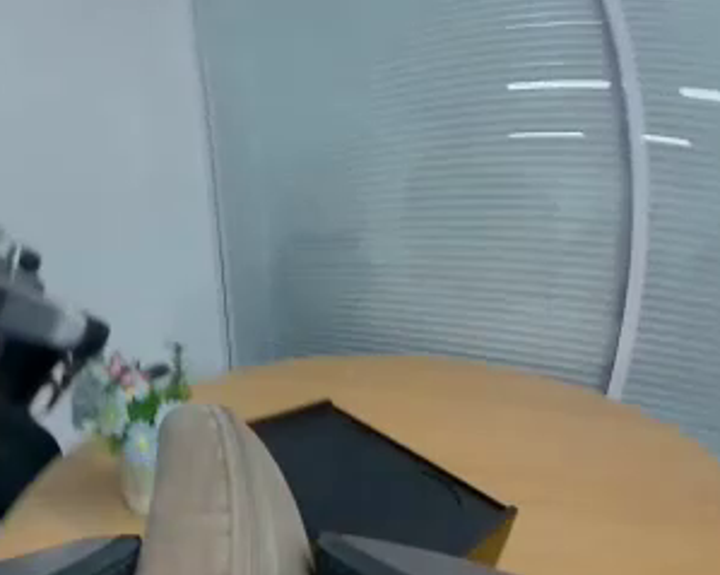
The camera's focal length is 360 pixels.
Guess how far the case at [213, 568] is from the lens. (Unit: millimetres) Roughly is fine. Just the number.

70

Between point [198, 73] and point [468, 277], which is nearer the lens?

point [468, 277]

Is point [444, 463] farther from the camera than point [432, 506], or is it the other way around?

point [444, 463]

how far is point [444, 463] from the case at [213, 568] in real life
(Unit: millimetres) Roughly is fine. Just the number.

442

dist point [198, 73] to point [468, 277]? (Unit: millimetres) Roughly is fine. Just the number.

1013

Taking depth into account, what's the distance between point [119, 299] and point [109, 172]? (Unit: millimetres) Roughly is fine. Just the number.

420

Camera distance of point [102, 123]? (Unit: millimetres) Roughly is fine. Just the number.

944

